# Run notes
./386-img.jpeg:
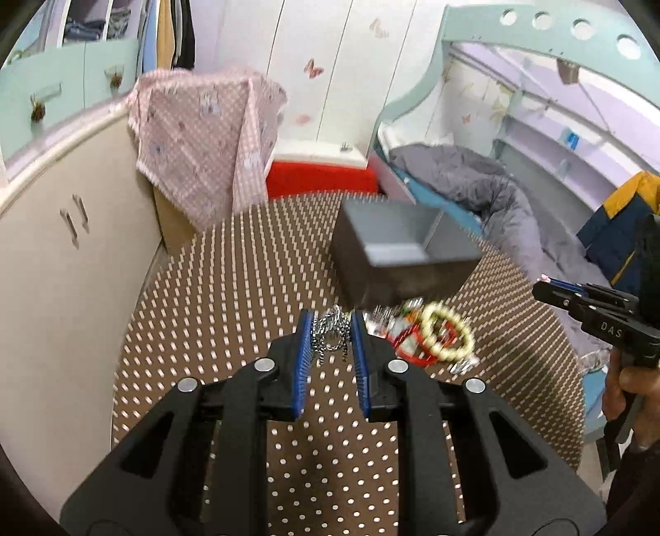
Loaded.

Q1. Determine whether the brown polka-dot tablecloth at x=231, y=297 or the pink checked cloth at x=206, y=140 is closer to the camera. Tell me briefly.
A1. I'd say the brown polka-dot tablecloth.

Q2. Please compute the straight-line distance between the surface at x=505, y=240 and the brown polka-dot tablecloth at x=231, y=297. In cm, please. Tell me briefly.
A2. roughly 93.0cm

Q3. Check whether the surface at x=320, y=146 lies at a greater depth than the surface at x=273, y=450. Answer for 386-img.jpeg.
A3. Yes

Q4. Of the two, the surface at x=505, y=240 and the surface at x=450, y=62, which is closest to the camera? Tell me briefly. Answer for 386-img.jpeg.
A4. The closer one is the surface at x=505, y=240.

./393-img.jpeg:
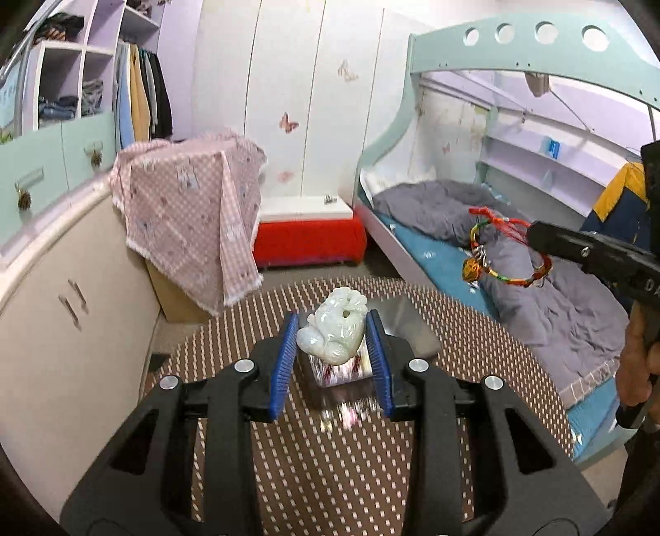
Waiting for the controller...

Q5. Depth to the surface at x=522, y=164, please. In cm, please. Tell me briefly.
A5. 142.0cm.

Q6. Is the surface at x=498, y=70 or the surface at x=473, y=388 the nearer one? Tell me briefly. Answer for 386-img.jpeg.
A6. It's the surface at x=473, y=388.

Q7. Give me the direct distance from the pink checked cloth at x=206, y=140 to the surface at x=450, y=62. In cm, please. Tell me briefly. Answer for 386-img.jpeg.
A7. Close to 164.3cm.

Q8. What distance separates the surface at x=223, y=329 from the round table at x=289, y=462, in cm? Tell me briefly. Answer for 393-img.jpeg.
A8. Looks like 19.8cm.

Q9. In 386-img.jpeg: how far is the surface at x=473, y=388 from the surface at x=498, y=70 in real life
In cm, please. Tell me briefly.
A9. My estimate is 221.6cm.

